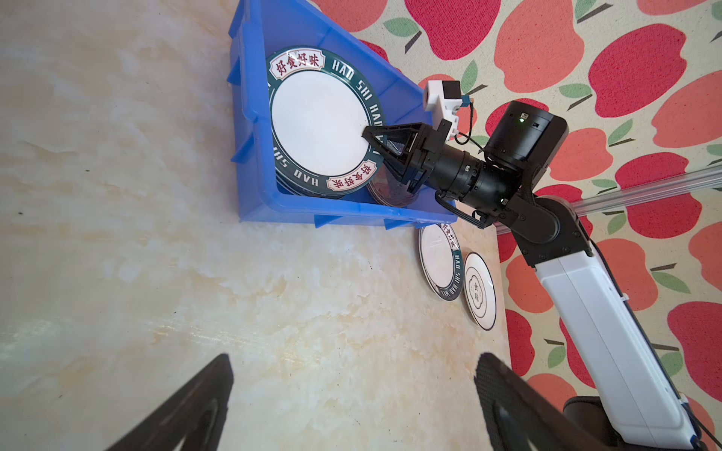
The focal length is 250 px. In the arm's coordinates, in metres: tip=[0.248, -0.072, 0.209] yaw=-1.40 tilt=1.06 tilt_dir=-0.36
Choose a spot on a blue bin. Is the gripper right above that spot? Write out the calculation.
Blue bin: pixel (272, 25)
Where the gripper would land: (205, 345)
Error right in the image ≈ -0.009 m (as if seen from straight overhead; perspective puts the point's pixel right of the landing spot)
Error up in the image ≈ 0.327 m
Image right, in the arm's axes = (cos(yaw), sin(yaw)) = (cos(-1.40), sin(-1.40)) = (0.170, -0.985)
Image up, in the arm's axes = (-sin(yaw), cos(yaw)) = (0.985, 0.170)
Move = error right * image right + error up * image up = -0.009 * (0.170, -0.985) + 0.327 * (0.985, 0.170) = (0.321, 0.064) m
New position = tip + move = (0.248, -0.072) + (0.321, 0.064) = (0.569, -0.008) m
Length of the move = sqrt(0.321^2 + 0.064^2) = 0.327 m
Lined up (within 0.02 m)? 0.327 >= 0.02, so no
